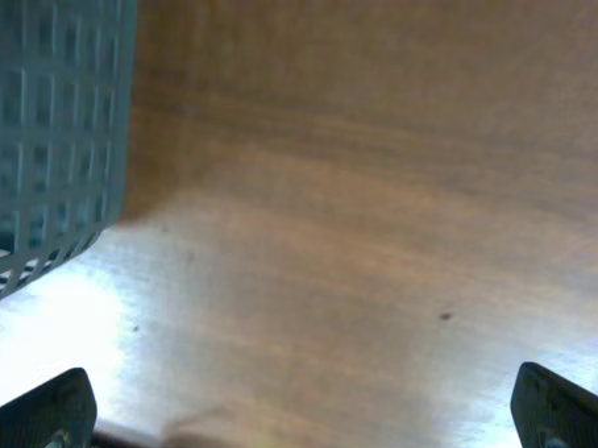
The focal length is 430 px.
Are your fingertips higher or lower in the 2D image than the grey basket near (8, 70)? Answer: lower
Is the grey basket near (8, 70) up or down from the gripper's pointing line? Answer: up
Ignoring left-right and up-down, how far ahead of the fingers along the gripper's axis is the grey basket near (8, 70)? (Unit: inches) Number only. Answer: 5.9
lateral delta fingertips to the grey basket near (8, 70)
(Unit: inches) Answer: left: 5.7
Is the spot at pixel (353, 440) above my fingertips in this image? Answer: no
